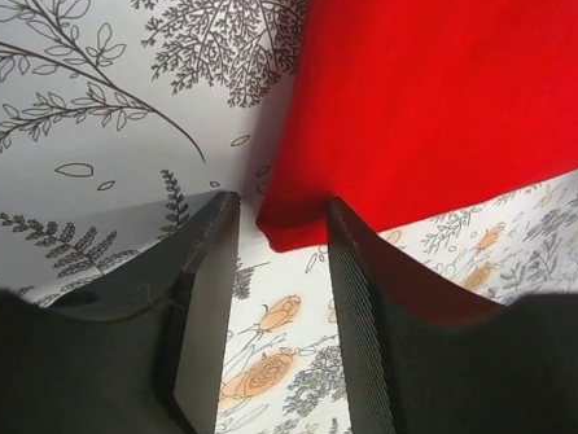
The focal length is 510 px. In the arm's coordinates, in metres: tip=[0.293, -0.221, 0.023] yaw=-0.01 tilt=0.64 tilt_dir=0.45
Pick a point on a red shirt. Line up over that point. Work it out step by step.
Red shirt: pixel (487, 9)
Spot straight below the gripper: (276, 202)
Offset right in the image ≈ 0.075 m
Offset up in the image ≈ 0.046 m
Image right, in the arm's axes = (cos(yaw), sin(yaw)) = (cos(-0.01), sin(-0.01)) = (1.000, -0.010)
Image up, in the arm's axes = (-sin(yaw), cos(yaw)) = (0.010, 1.000)
Move = offset right * image right + offset up * image up = 0.075 * (1.000, -0.010) + 0.046 * (0.010, 1.000) = (0.075, 0.045) m
New position = tip + move = (0.293, -0.221) + (0.075, 0.045) = (0.368, -0.176) m
Length of the move = sqrt(0.075^2 + 0.045^2) = 0.087 m
Lined up already (within 0.02 m)? 0.087 >= 0.02, so no
